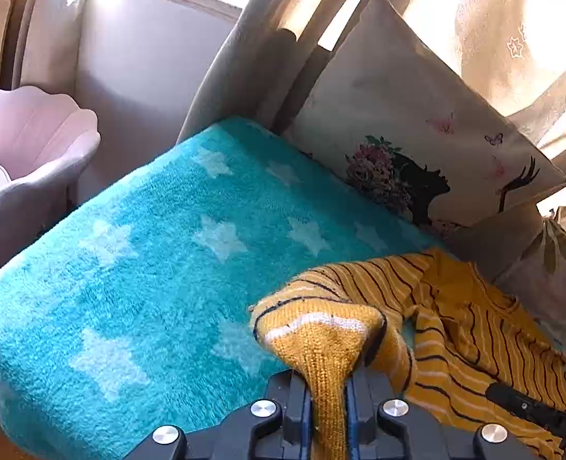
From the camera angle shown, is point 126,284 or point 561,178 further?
point 561,178

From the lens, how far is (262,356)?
0.252 metres

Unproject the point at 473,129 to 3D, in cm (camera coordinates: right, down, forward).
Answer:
(24.8, -14.2, 35.6)

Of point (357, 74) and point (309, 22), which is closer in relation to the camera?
point (357, 74)

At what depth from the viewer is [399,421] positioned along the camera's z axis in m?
0.067

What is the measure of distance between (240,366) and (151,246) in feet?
0.448

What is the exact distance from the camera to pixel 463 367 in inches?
12.59

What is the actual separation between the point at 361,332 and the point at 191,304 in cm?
18.8

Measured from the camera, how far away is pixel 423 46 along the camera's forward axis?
320 millimetres

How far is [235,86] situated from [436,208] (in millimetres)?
375

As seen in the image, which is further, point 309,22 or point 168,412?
point 309,22

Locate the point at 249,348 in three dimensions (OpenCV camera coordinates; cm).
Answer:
(-3.0, 9.8, 25.3)

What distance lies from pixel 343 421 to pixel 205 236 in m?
0.259

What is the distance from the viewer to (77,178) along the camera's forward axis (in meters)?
0.567

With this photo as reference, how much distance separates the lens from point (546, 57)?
0.345m

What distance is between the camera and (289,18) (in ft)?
1.492

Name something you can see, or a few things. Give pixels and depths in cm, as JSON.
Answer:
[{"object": "printed cushion", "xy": [415, 156], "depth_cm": 40.4}, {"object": "teal star-patterned blanket", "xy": [134, 276], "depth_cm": 25.3}]

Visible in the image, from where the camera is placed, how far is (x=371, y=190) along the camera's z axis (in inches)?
19.42
